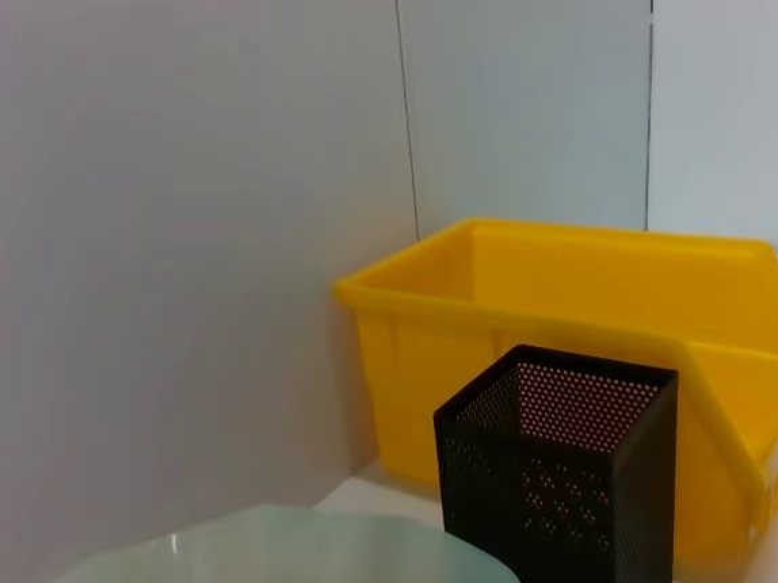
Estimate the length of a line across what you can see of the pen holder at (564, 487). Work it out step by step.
Physical size ≈ 9.7 cm
Opposite edges: (440, 496), (673, 500)
Apparent size = sqrt((673 - 440)^2 + (500 - 496)^2) = 233 px
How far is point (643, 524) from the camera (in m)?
0.312
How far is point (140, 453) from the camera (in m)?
0.351
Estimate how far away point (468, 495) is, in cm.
31.5
